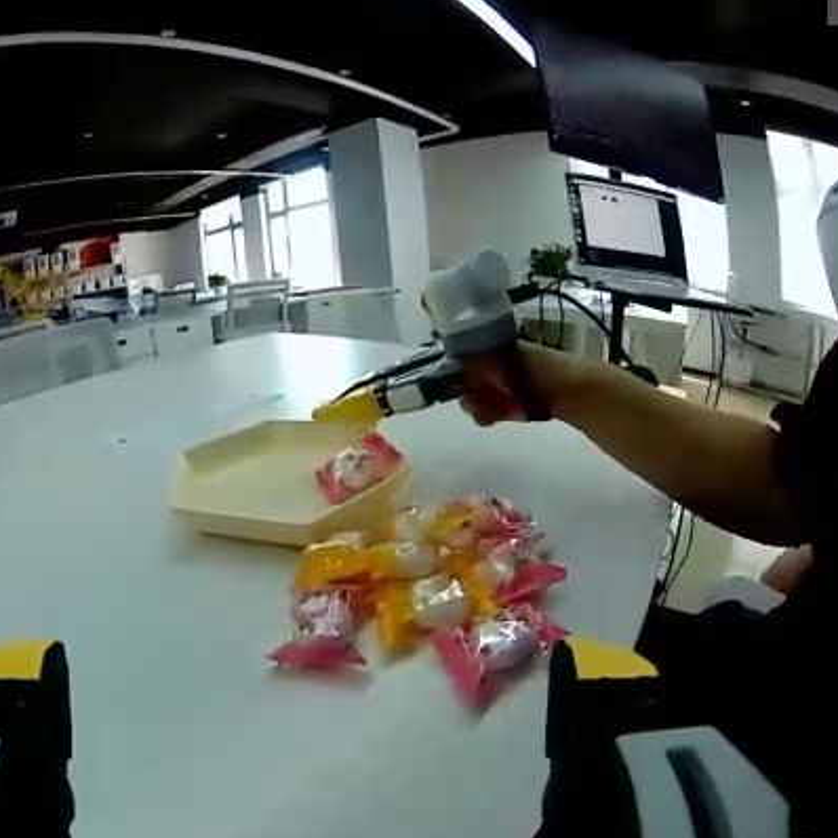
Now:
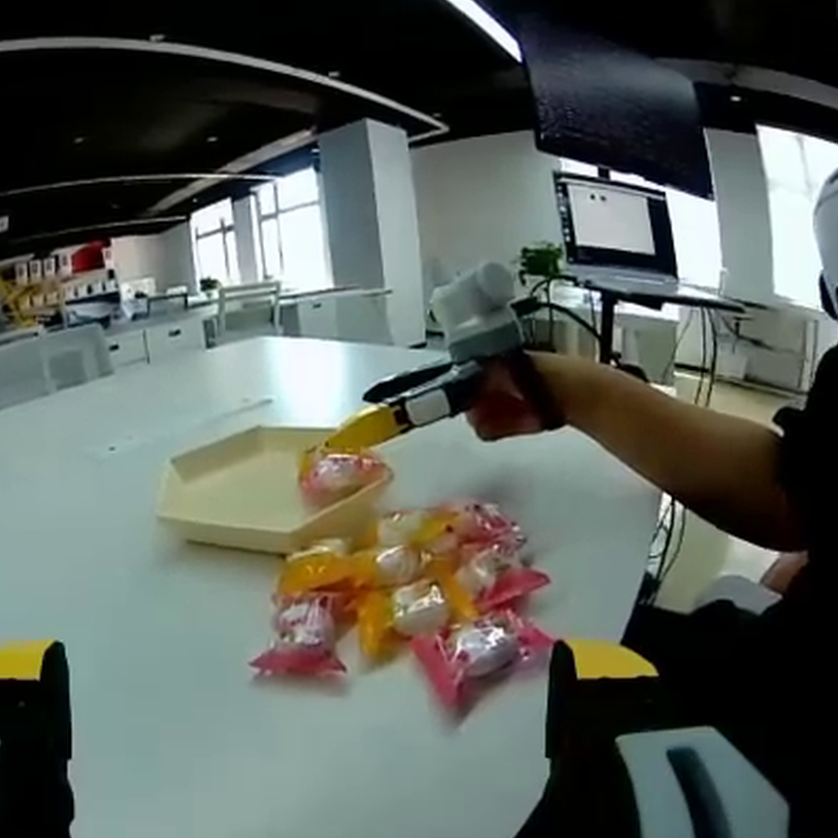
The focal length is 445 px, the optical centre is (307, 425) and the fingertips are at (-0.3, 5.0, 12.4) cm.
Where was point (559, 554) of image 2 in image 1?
[572, 549]
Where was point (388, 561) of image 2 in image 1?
[406, 554]
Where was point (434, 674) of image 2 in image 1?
[455, 668]
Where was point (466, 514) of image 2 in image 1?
[484, 509]
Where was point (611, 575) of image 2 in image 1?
[624, 572]
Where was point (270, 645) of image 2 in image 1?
[288, 637]
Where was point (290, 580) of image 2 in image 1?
[307, 572]
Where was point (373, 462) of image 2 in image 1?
[389, 457]
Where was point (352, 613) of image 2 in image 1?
[371, 606]
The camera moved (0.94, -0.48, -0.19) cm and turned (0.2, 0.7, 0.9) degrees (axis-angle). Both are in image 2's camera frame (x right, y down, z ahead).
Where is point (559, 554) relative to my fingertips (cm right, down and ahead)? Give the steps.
Match in image 1: (572, 549)
Lens distortion: too large to triangulate
Depth by eye ≈ 27.3 cm
Right of the camera ≈ 18.1 cm
Down from the camera ≈ 9.3 cm
Offset = (right, down, depth) − fingertips = (18.1, 9.3, 27.3) − (-0.3, 5.0, 12.4) = (18.4, 4.3, 14.9) cm
Between the fingers? no
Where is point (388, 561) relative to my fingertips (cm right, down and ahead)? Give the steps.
Match in image 1: (406, 554)
Lens distortion: too large to triangulate
Depth by eye ≈ 26.5 cm
Right of the camera ≈ 5.0 cm
Down from the camera ≈ 8.4 cm
Offset = (right, down, depth) − fingertips = (5.0, 8.4, 26.5) − (-0.3, 5.0, 12.4) = (5.3, 3.4, 14.1) cm
Between the fingers? no
